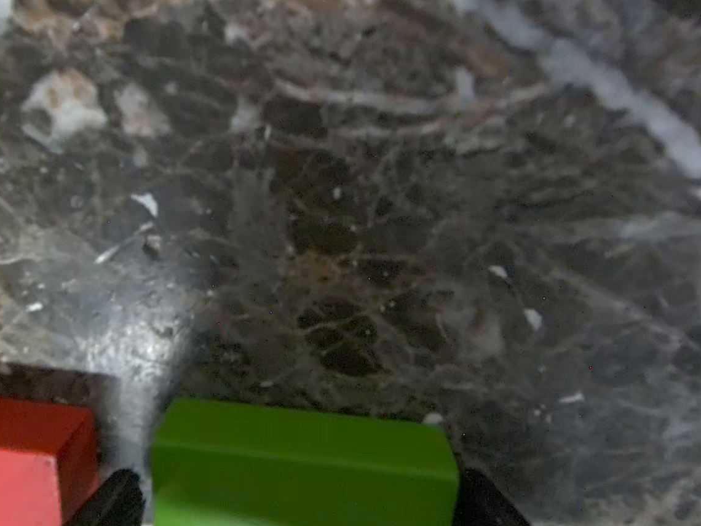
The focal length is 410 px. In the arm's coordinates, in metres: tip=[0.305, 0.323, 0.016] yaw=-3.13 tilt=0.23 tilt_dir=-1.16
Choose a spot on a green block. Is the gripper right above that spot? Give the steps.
Green block: at (302, 484)
Spot straight below the gripper: (295, 482)
Gap right in the image ≈ 0.002 m
Gap up in the image ≈ 0.011 m
Image right, in the arm's axes = (cos(yaw), sin(yaw)) = (cos(-3.13), sin(-3.13)) = (-1.000, -0.012)
Image up, in the arm's axes = (-sin(yaw), cos(yaw)) = (0.012, -1.000)
Move = gap right × image right + gap up × image up = 0.002 × (-1.000, -0.012) + 0.011 × (0.012, -1.000) = (-0.002, -0.011) m
Target = tip + move = (0.305, 0.323) + (-0.002, -0.011) = (0.303, 0.312) m
Length of the move = √((-0.002)² + (-0.011)²) = 0.011 m
Lined up (within 0.02 m)? 0.011 < 0.02, so yes
